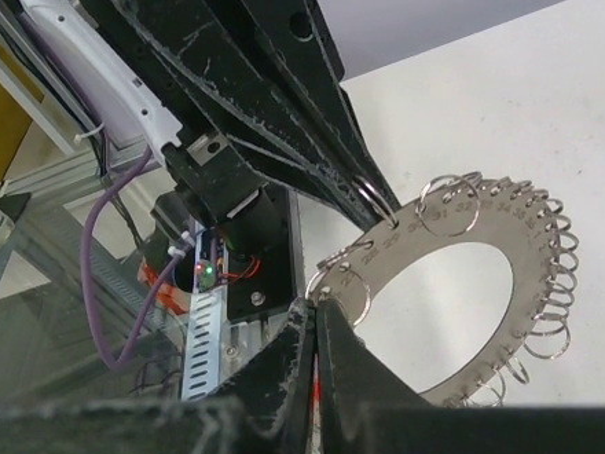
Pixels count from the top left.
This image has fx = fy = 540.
### How much distance separates the camera from the spot at pixel column 366, row 274? Give it in cm.
18.8 centimeters

### The spot at pixel column 311, row 227 is how far from the camera? Give it in cm.
56.1 centimeters

### In this photo, does the spot at pixel column 591, row 87 lie less than 100 centimeters from the point the shot was taken from?
yes

### Work out how far the spot at pixel column 455, row 202 is from the camera's viewpoint. Give it in cm.
19.0 centimeters

